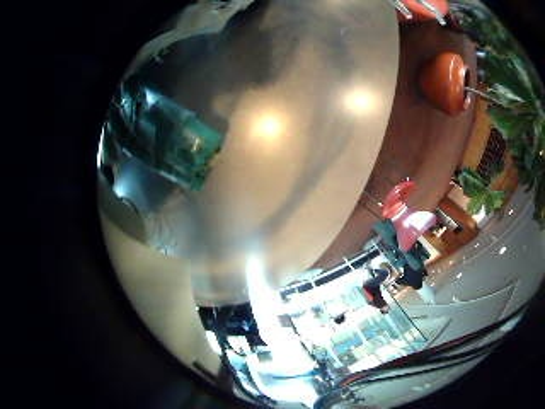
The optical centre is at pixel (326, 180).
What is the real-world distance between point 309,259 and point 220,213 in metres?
0.125

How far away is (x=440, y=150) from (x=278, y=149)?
2907mm

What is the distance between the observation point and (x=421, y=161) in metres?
1.710

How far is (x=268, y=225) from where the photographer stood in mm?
86

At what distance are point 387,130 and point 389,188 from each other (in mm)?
859

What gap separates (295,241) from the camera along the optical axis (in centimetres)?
11.1

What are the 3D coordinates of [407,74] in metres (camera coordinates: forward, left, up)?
(0.822, -0.743, 0.978)

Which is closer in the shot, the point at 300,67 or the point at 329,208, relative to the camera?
the point at 300,67

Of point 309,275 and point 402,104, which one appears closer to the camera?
point 402,104

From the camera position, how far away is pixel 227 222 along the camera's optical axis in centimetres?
6.8

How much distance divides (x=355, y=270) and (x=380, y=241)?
0.945 meters

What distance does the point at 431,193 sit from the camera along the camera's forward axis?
9.309ft

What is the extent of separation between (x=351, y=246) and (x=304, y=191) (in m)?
2.651

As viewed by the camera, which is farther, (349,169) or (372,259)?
(372,259)

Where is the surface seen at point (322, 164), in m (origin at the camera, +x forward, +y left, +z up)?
(0.079, 0.003, 0.010)

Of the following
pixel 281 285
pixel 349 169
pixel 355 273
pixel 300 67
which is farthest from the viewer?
pixel 355 273

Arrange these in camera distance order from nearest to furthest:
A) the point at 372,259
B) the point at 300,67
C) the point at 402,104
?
1. the point at 300,67
2. the point at 402,104
3. the point at 372,259

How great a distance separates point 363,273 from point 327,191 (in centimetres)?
337.0

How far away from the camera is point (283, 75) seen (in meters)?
0.044

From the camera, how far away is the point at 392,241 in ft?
6.281

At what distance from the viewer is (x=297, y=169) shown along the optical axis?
0.238 ft

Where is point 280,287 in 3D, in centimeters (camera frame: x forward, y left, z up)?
(17.6, 8.4, -19.0)

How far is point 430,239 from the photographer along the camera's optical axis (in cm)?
471.1
